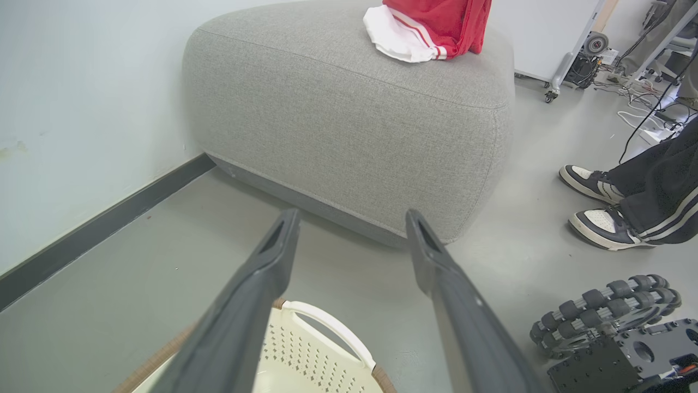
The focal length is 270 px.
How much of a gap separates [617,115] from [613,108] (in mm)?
171

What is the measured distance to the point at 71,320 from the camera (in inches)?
14.83

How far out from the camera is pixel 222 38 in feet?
1.30

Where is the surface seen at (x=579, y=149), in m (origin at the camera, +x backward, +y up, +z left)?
(-1.095, 0.262, -0.984)

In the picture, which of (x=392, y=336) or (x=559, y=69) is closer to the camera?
(x=392, y=336)

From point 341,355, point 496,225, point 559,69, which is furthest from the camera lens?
point 559,69

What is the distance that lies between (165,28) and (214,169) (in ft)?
1.01

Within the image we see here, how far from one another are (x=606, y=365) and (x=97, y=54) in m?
0.82

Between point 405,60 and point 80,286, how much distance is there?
619 millimetres

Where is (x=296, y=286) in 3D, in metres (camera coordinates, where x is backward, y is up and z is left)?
(-0.476, -0.139, 0.097)

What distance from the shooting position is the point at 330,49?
1.190 ft

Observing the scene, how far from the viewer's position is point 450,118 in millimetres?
327

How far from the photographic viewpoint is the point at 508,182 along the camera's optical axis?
2.666 feet

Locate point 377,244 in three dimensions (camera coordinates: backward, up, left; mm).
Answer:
(-567, -73, -58)

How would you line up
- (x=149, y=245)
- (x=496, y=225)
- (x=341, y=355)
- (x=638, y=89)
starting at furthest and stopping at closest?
(x=638, y=89) → (x=496, y=225) → (x=149, y=245) → (x=341, y=355)

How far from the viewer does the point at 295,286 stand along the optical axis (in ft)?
1.56

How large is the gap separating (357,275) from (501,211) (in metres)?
0.46

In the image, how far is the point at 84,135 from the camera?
396 mm

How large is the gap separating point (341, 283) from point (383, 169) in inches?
9.30

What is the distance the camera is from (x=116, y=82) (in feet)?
1.33

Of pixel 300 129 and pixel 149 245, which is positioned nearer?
pixel 300 129

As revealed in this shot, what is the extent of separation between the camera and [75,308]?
390mm

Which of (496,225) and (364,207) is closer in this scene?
(364,207)
